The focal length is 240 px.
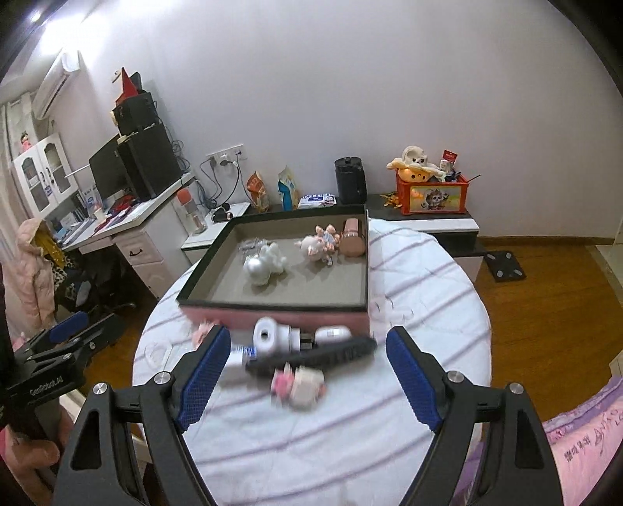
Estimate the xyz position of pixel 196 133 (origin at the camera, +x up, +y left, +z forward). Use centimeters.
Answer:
(76.4, 63.3, 111.6)

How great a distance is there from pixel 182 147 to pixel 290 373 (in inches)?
57.16

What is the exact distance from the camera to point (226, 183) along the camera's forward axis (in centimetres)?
130.5

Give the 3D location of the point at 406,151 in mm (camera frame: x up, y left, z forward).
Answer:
(490, -420, 873)

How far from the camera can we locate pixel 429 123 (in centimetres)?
92.1

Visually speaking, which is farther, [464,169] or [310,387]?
[464,169]

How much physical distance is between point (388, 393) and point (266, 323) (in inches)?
6.27

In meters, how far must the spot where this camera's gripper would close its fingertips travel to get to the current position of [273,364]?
0.141

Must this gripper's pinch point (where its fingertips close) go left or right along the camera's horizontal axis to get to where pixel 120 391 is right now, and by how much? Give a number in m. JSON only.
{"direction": "left", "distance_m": 0.072}

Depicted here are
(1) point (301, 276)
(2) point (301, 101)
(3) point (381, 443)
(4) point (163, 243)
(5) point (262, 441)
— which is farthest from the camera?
(4) point (163, 243)

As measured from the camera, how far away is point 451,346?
9.62 inches

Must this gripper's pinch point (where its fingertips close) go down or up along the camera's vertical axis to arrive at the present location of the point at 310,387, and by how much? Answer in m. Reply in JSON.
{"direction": "down", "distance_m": 0.090}

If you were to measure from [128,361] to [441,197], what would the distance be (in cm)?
204.4

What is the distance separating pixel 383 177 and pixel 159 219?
46.23 inches

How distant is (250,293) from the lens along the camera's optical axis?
1.273ft

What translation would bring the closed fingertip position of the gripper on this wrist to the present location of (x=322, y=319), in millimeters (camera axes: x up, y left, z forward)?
(-26, -18, 151)

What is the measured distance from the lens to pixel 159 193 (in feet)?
3.468

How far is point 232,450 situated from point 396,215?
1.073 metres

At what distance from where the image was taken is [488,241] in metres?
1.266

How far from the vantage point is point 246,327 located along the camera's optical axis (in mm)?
326

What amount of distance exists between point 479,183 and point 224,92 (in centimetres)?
148.5

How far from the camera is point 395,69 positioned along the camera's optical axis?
2.542 feet

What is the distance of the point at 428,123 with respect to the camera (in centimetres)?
91.9

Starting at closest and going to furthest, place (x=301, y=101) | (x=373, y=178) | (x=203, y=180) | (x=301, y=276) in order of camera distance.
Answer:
1. (x=301, y=276)
2. (x=301, y=101)
3. (x=373, y=178)
4. (x=203, y=180)

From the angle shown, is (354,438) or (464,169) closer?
(354,438)

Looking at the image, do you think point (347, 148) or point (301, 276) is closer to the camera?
point (301, 276)

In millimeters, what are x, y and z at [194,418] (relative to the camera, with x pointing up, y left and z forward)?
(-55, 41, 68)
